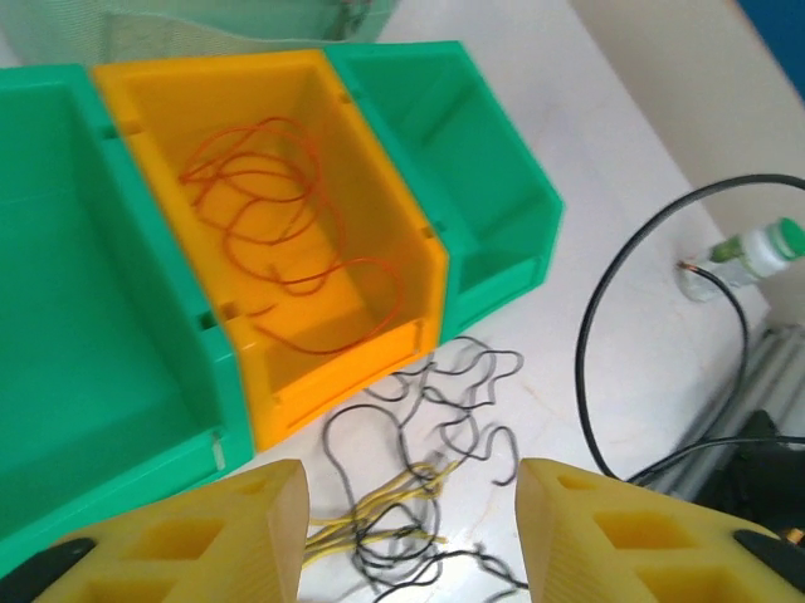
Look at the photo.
> How long is the orange bin located at (379, 304), as best you can tell? A rough figure will do. Reply in plain English.
0.18 m or so.
> Tell me how far into the scene the green plastic bin located at (487, 197) sits, measured from the camera. A rough figure will do. Reply in plain English.
The depth is 0.37 m.
> What's the camera's distance to the bottle located at (756, 254)? A rough figure will do. Reply in plain English.
Roughly 0.46 m from the viewpoint.
> How far is the orange bin located at (379, 304) from me, looking through this camera? A rough figure will do. Reply in plain English.
Approximately 0.31 m.
